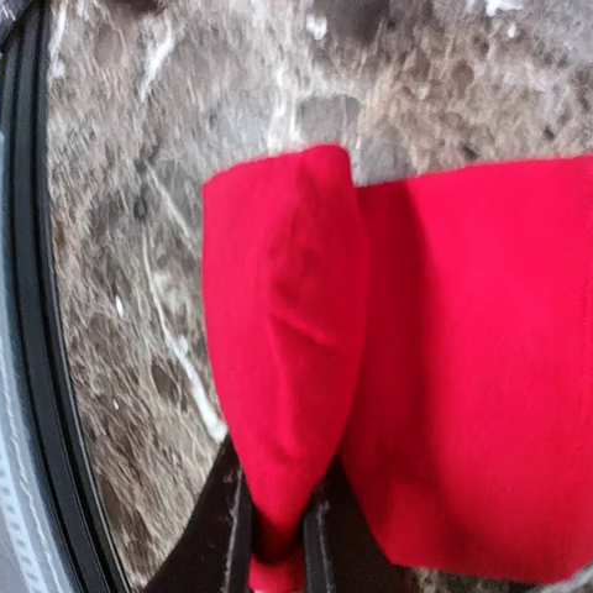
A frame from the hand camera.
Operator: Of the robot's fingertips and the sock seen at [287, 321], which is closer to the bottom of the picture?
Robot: the robot's fingertips
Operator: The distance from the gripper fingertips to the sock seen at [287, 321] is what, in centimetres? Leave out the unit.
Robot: 3.3
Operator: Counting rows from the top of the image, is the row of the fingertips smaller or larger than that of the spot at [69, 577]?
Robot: smaller
